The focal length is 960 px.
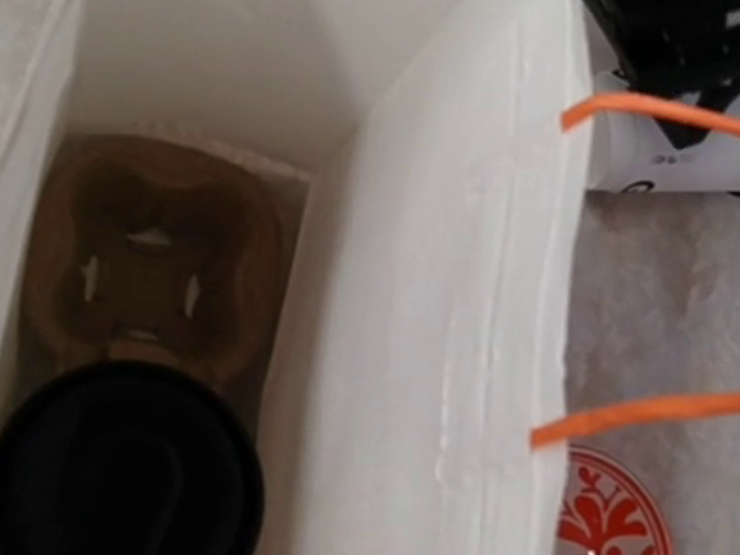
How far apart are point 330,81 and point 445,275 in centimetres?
12.6

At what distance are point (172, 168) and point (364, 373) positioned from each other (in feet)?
0.558

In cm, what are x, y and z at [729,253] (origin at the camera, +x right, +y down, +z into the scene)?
(22.0, -1.6, 56.7)

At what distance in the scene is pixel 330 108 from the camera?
365 mm

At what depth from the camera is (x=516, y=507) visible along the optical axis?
0.618ft

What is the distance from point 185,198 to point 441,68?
17.0 centimetres

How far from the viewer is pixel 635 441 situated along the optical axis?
50.8 cm

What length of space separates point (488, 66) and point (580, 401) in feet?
0.940

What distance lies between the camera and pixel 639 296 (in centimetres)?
53.4

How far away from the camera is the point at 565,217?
201 mm

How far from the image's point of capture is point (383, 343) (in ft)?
0.922

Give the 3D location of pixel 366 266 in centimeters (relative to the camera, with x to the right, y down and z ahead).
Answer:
(-0.1, -0.4, 31.5)

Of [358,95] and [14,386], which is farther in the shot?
[14,386]

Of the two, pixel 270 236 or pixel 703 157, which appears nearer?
pixel 270 236

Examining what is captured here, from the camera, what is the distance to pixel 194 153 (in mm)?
418

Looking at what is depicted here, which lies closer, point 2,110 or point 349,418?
point 349,418

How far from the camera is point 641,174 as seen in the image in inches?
19.61

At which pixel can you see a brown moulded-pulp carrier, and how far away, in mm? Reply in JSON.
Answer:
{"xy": [157, 258], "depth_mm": 434}
